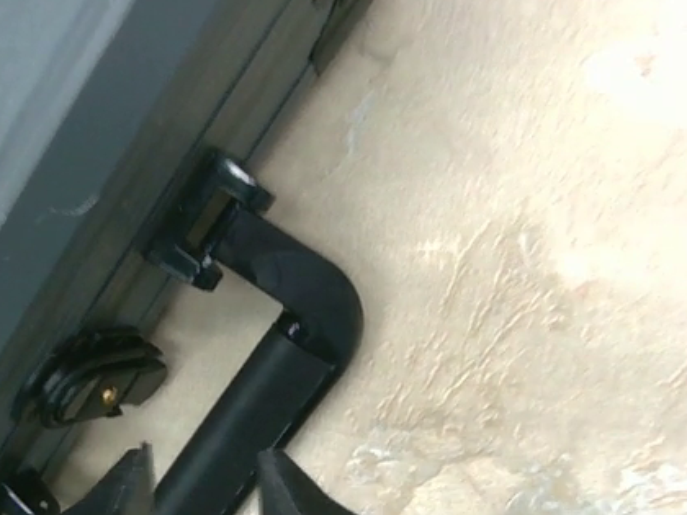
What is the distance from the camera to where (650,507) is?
0.212 metres

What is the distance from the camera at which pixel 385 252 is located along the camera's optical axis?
0.227 m

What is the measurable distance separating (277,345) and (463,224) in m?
0.067

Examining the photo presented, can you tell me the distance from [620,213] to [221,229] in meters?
0.112

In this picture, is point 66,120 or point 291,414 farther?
point 291,414

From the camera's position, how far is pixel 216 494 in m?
0.218

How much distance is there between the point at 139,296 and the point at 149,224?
0.033m

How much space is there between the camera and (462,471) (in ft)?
0.727

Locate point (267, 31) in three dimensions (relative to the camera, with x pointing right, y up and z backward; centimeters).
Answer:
(-1.9, 5.5, -17.3)

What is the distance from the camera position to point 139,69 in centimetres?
14.2

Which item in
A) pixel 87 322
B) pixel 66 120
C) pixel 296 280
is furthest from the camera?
pixel 296 280

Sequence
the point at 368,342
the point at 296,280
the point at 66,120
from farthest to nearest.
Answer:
the point at 368,342 > the point at 296,280 > the point at 66,120

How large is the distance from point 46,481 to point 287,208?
0.128 m

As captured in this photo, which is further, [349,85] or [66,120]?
[349,85]

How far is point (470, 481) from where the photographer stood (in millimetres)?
221

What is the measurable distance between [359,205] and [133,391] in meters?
0.093

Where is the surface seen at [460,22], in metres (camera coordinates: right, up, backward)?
(0.034, 0.071, -0.225)

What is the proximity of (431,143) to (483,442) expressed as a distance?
92mm

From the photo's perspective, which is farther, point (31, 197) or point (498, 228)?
point (498, 228)

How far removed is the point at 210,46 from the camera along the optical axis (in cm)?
15.3

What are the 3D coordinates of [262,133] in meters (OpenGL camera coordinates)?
(-0.025, 0.037, -0.212)

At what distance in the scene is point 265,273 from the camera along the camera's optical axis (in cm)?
20.0

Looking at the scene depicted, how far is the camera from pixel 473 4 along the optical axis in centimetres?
22.4
